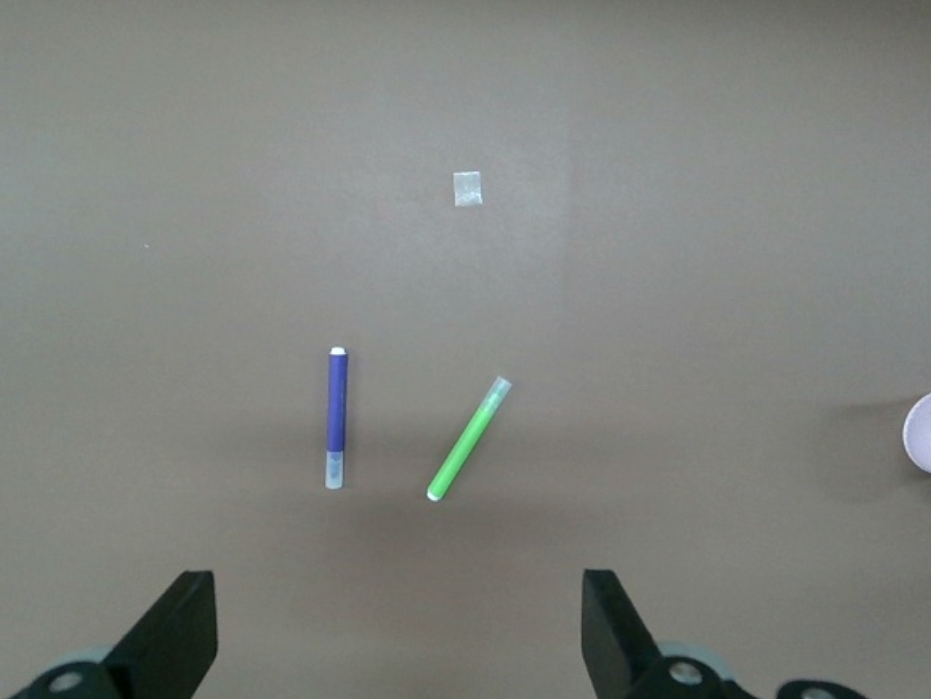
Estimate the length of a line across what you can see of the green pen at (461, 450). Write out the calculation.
Actual size ≈ 13.0 cm
Opposite edges: (430, 499), (506, 380)
Apparent size = √((506 − 430)² + (499 − 380)²) = 141 px
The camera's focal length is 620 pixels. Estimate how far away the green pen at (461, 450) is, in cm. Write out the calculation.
Depth = focal length × actual size / apparent size = 620 × 13.0 / 141 = 57.2 cm
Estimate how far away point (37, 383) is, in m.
0.593
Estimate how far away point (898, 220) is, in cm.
54.6
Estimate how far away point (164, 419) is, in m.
0.592
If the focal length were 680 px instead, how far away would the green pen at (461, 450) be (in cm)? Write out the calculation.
Depth = focal length × actual size / apparent size = 680 × 13.0 / 141 = 62.7 cm
